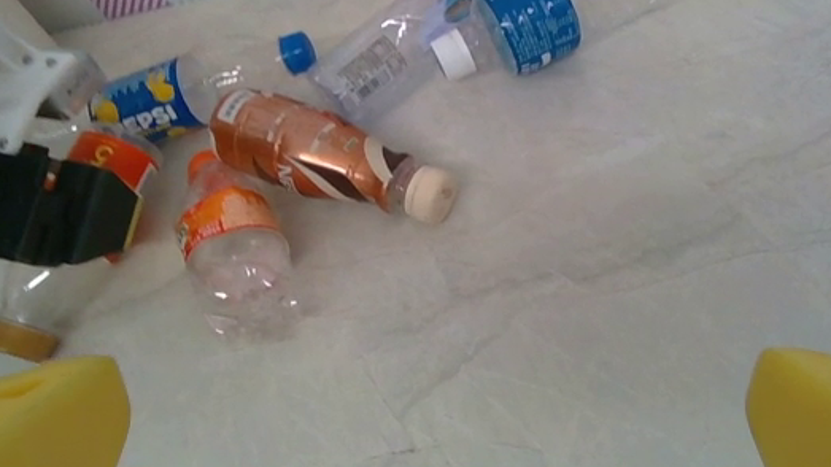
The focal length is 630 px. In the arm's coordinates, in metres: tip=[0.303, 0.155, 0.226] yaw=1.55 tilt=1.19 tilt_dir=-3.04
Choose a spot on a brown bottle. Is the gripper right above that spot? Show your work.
Brown bottle: at (302, 148)
Where the gripper would land: below the image
Offset right in the image ≈ -0.127 m
Offset up in the image ≈ 0.213 m
Image right, in the arm's axes = (cos(yaw), sin(yaw)) = (cos(1.55), sin(1.55)) = (0.021, 1.000)
Image up, in the arm's axes = (-sin(yaw), cos(yaw)) = (-1.000, 0.021)
Move = offset right × image right + offset up × image up = -0.127 × (0.021, 1.000) + 0.213 × (-1.000, 0.021) = (-0.216, -0.123) m
New position = tip + move = (0.303, 0.155) + (-0.216, -0.123) = (0.087, 0.032) m
Distance to move = √((-0.216)² + (-0.123)²) = 0.249 m
Lined up (within 0.02 m)? 0.249 ≥ 0.02, so no
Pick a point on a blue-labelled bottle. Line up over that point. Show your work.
Blue-labelled bottle: at (533, 16)
Where the gripper would land: below the image
Offset right in the image ≈ 0.020 m
Offset up in the image ≈ 0.277 m
Image right, in the arm's axes = (cos(yaw), sin(yaw)) = (cos(1.55), sin(1.55)) = (0.021, 1.000)
Image up, in the arm's axes = (-sin(yaw), cos(yaw)) = (-1.000, 0.021)
Move = offset right × image right + offset up × image up = 0.020 × (0.021, 1.000) + 0.277 × (-1.000, 0.021) = (-0.277, 0.026) m
New position = tip + move = (0.303, 0.155) + (-0.277, 0.026) = (0.026, 0.181) m
Distance to move = √((-0.277)² + 0.026²) = 0.278 m
Lined up already (within 0.02 m)? 0.278 ≥ 0.02, so no
